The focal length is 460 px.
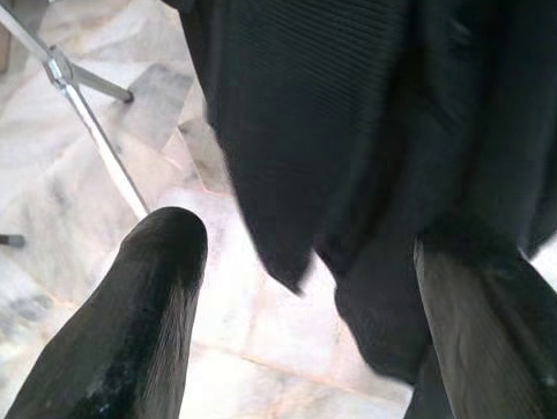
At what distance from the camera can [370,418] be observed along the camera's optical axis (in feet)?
2.17

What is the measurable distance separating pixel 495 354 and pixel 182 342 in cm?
4.9

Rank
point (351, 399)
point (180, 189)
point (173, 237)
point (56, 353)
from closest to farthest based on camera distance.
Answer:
point (56, 353)
point (173, 237)
point (351, 399)
point (180, 189)

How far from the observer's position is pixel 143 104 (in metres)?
1.05

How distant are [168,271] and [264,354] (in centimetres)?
69.7

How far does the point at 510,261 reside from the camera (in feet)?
0.24

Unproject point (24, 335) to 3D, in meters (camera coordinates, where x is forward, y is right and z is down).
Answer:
(0.837, -0.465, 0.230)

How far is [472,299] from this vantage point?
2.81 inches

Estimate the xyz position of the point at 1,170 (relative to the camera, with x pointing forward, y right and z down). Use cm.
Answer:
(103.4, -62.4, -8.7)

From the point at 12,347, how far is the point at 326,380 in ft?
1.89

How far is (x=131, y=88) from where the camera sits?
3.567 feet

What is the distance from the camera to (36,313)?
0.85m

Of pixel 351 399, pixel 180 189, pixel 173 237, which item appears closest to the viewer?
pixel 173 237

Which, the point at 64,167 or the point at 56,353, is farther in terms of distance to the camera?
the point at 64,167

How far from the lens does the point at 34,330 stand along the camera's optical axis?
837 mm

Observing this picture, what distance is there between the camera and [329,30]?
78mm

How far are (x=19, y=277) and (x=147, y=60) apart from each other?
57.8cm

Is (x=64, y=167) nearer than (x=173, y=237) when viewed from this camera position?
No

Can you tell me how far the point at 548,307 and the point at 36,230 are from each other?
1013 millimetres

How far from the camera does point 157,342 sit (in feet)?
0.20

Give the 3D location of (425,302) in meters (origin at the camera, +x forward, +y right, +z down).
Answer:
(0.090, 0.029, 0.018)

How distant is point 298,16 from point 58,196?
99.8cm

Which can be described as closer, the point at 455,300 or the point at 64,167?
the point at 455,300
